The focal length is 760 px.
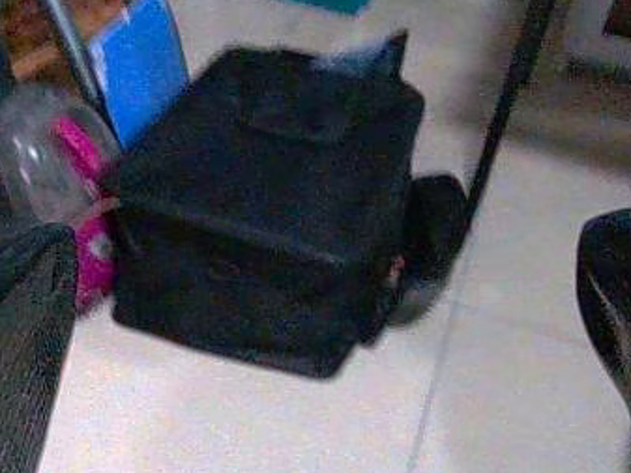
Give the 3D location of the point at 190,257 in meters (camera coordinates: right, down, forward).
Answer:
(-0.156, 0.025, 0.939)

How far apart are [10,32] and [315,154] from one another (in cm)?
48.9

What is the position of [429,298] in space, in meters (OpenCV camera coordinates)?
(0.167, 0.090, 1.155)

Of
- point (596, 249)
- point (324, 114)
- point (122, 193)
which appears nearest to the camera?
point (596, 249)

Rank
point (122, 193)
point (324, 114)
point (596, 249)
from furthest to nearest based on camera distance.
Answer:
point (324, 114)
point (122, 193)
point (596, 249)

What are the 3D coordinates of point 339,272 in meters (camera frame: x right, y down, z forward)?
(0.026, 0.040, 0.882)

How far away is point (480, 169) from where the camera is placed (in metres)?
1.202

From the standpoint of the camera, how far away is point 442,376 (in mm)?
1065

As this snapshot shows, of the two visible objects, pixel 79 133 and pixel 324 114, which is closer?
pixel 79 133

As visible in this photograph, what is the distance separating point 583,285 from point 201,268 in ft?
2.808

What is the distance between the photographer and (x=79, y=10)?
46.69 inches

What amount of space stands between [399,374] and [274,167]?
328 millimetres

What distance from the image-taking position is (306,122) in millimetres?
1112

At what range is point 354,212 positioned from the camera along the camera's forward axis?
3.103 ft

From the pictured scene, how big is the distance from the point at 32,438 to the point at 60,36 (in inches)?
40.67

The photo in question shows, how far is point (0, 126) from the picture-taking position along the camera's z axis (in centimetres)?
90.6

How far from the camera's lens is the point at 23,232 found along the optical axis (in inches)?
3.56

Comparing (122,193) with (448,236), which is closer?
(122,193)

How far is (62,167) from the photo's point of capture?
0.943 meters

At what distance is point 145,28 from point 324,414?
668 millimetres

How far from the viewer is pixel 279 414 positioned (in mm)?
989

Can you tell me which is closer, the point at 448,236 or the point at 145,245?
the point at 145,245

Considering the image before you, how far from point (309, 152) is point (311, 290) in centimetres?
22.4
